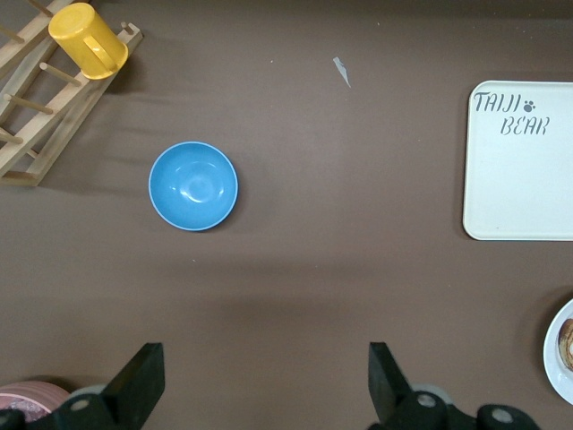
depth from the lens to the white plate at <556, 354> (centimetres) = 58.8
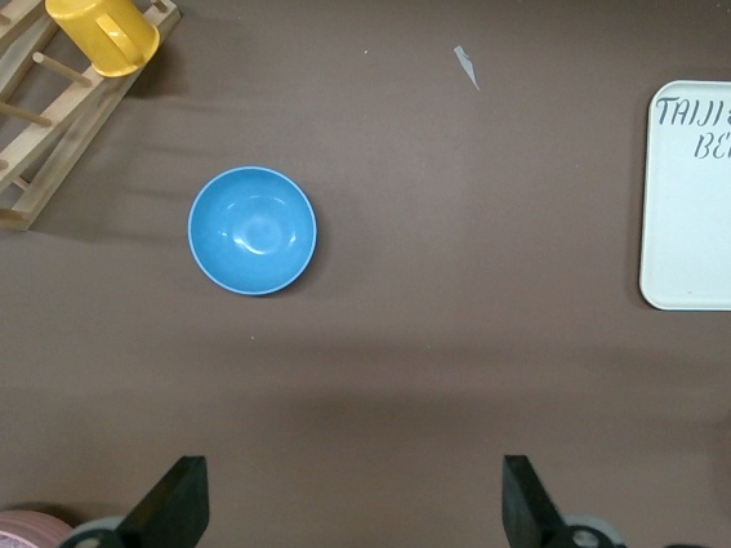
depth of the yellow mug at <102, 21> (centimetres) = 46.2
